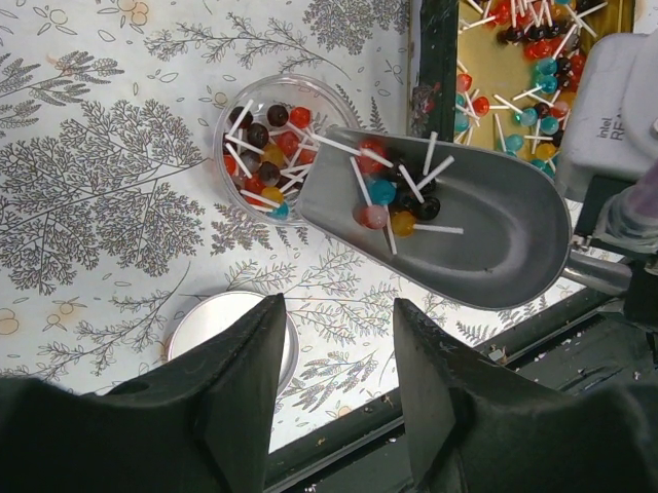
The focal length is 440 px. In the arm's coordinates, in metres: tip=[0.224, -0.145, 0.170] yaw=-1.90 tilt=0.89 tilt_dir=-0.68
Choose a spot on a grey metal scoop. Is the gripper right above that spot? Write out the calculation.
Grey metal scoop: at (494, 266)
Where the gripper would land: (245, 265)
Gap right in the image ≈ 0.120 m
Gap up in the image ≈ 0.005 m
Image right, in the arm's axes = (cos(yaw), sin(yaw)) = (cos(-1.90), sin(-1.90)) = (-0.323, -0.946)
Image up, in the arm's axes = (-sin(yaw), cos(yaw)) = (0.946, -0.323)
Move = gap right × image right + gap up × image up = 0.120 × (-0.323, -0.946) + 0.005 × (0.946, -0.323) = (-0.034, -0.115) m
Goal = tip + move = (0.224, -0.145) + (-0.034, -0.115) = (0.190, -0.260) m
Distance to move = √((-0.034)² + (-0.115)²) = 0.120 m
Lined up (within 0.02 m)? 0.120 ≥ 0.02, so no
